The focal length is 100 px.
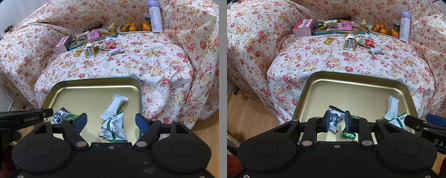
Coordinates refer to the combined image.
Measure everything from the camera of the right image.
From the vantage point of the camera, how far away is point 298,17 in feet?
1.582

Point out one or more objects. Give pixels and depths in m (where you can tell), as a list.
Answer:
- pink box (303, 28): 0.434 m
- blue-and-white packet (334, 117): 0.216 m
- green candy (348, 134)
- golden tin tray (357, 76): 0.302 m
- bottle (404, 25): 0.412 m

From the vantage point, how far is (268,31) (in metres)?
0.318

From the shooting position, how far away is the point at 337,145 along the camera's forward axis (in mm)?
59

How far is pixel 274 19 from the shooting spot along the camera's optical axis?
1.077 feet

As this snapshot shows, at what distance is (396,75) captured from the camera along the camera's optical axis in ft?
0.989

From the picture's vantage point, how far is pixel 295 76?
1.021 feet

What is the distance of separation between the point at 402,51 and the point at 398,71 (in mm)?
175

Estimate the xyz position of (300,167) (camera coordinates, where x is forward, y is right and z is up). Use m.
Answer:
(0.039, -0.019, -0.041)

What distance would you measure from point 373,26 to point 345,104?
482 mm

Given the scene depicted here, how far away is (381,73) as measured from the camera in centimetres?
30.2

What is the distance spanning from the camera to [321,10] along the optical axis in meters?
0.513

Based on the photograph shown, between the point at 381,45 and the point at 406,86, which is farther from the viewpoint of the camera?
the point at 381,45

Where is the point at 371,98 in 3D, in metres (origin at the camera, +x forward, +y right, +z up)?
(0.282, 0.097, -0.027)

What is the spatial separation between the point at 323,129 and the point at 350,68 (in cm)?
25.0

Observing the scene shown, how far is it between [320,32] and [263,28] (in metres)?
0.285

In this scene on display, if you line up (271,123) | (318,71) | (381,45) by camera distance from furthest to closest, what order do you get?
(271,123) → (381,45) → (318,71)

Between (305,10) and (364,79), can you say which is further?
(305,10)
